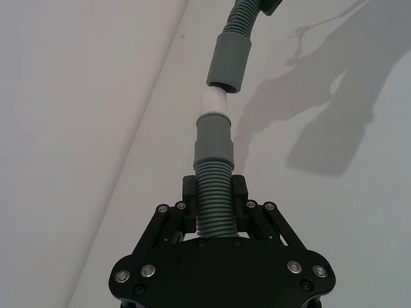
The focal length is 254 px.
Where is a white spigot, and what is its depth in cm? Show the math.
Pixel: (215, 102)
Edges: (202, 101), (226, 102)
Size in pixels = √((226 - 202)² + (102 - 101)²) = 24 px
Physical size ≈ 1.7 cm
Distance from the camera = focal length · physical size / size in pixels = 254 · 1.7 / 24 = 18.0 cm
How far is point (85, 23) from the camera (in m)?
0.419
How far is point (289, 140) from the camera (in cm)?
26.5
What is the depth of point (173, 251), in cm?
10.7
